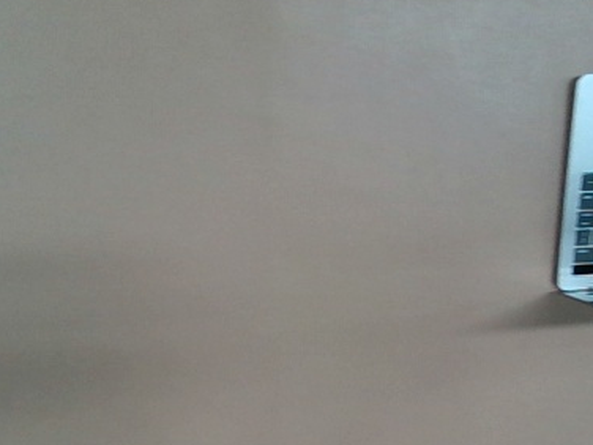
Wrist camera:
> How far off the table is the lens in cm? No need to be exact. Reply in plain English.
It's 57 centimeters up.
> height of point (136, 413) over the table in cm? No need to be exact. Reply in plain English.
It's 0 centimeters up.
